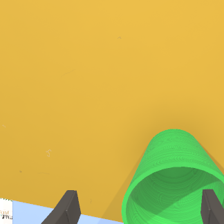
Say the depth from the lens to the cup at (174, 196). around 238 mm
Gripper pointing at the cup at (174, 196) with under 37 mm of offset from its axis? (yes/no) no
